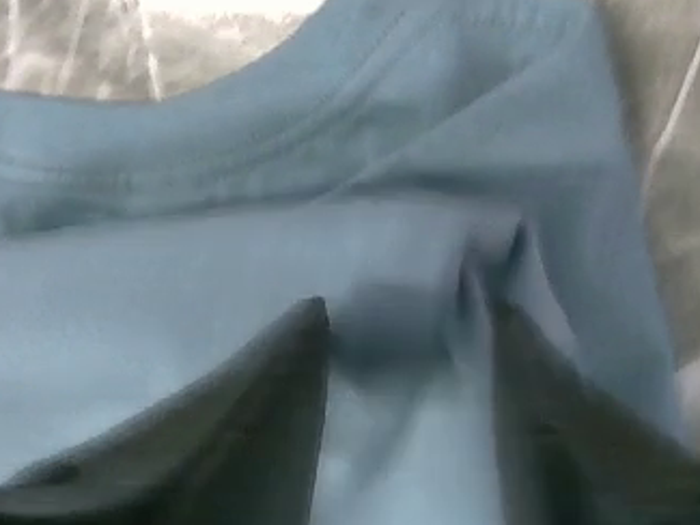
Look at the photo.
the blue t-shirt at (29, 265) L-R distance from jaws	11.6 centimetres to the left
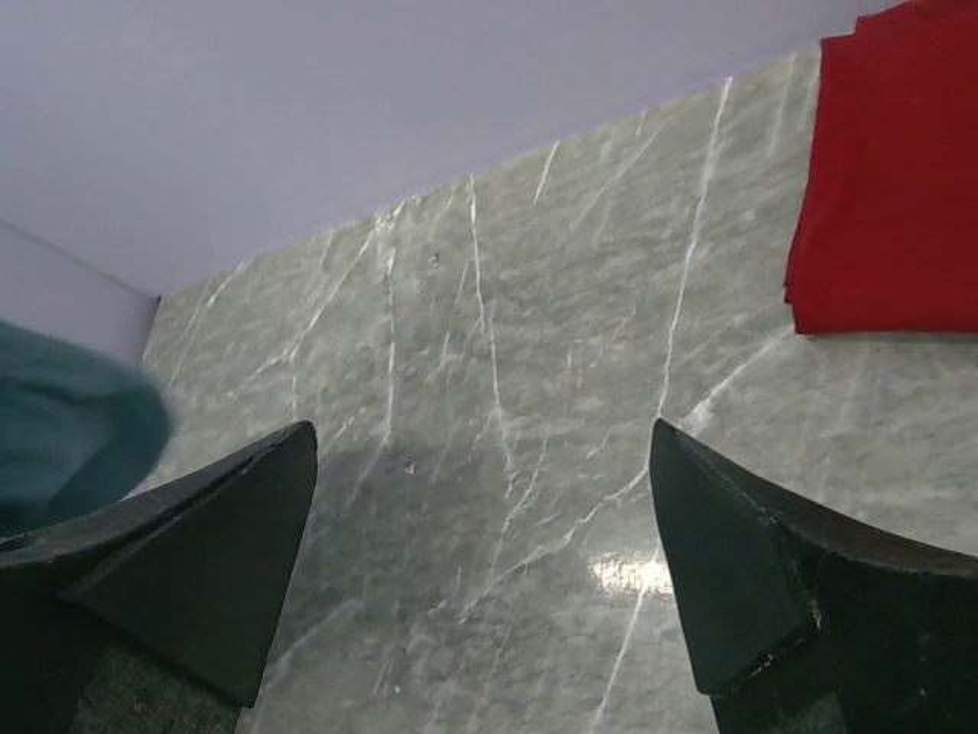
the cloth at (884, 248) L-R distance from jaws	21.7 centimetres to the right
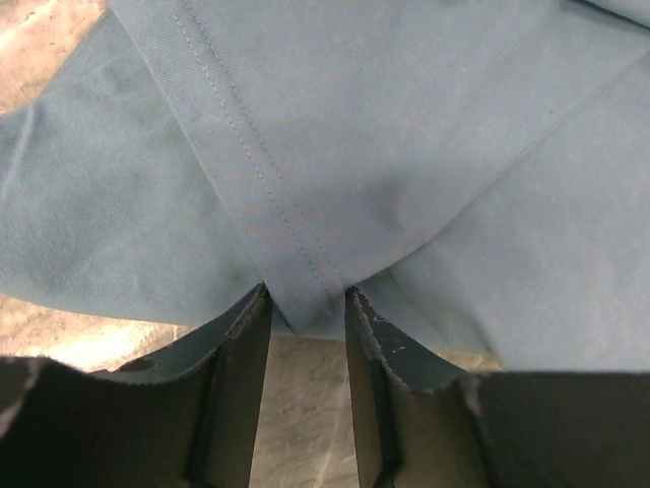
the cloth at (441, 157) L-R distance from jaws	5.0 centimetres to the right
